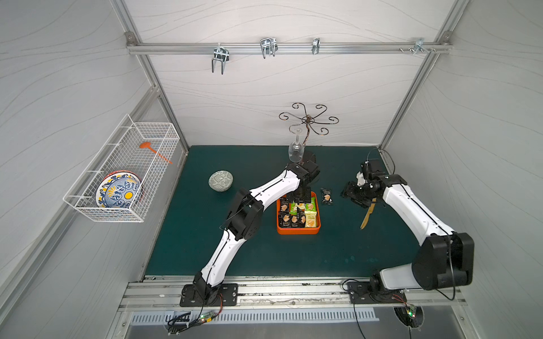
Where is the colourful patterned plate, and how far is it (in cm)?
(129, 192), 63.7 cm
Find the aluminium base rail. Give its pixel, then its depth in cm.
(256, 294), 76.2 cm
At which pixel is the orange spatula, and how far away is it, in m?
(146, 145), 0.792 m
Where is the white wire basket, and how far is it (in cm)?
(130, 171), 61.2 cm
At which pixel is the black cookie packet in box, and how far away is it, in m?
(284, 219), 0.907 m
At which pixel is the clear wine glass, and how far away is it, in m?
(295, 151), 0.914 m
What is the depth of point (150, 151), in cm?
78.1
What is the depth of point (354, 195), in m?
0.77
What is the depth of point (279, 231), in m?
0.90
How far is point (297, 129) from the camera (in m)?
0.83
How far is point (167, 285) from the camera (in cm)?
77.9
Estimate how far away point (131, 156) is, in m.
0.76
